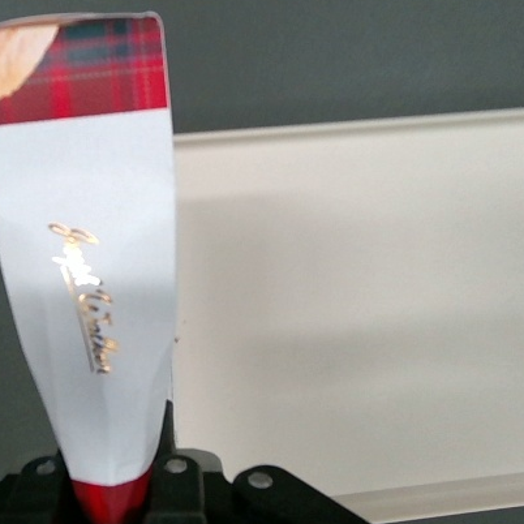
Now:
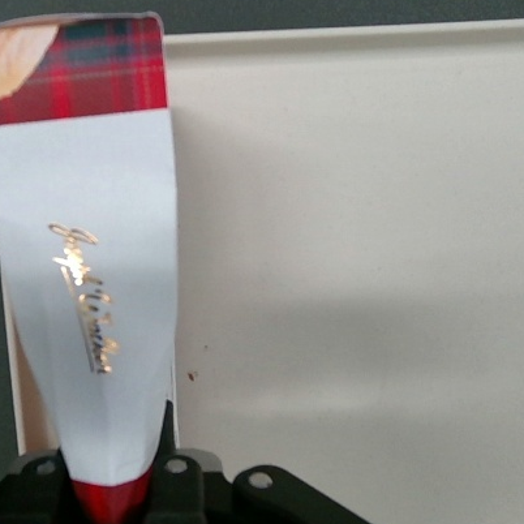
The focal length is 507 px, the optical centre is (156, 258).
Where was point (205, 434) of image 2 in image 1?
[175, 381]
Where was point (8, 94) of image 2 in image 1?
moved
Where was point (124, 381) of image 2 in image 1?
moved
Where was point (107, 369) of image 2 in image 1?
moved
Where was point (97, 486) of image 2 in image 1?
moved
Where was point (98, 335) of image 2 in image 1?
moved
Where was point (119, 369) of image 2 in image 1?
moved
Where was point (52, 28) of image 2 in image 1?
moved
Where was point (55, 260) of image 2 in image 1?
moved
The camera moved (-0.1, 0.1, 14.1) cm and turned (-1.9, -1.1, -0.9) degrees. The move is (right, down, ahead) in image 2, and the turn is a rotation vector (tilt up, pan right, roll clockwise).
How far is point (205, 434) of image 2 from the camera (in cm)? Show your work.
Match in image 1: (175, 381)
Lens distortion: small
Without the rotation = (175, 381) rotated by (1.9, 1.1, 0.9) degrees = (183, 364)
Disparity in y = 364 − 434 = -70 px
Pixels from centre = 364 − 258 = 106 px
Depth = (focal length × move down − pixels from centre × move ahead) ÷ disparity = (507 × 0.1 − 106 × 14.1) ÷ (-70) = (50.7 − 1494.6) ÷ (-70) = -1443.9 ÷ (-70) = 20.6 cm
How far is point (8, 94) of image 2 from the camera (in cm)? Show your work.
Match in image 1: it moved, so can't triangulate
Depth by eye ≈ 9.2 cm
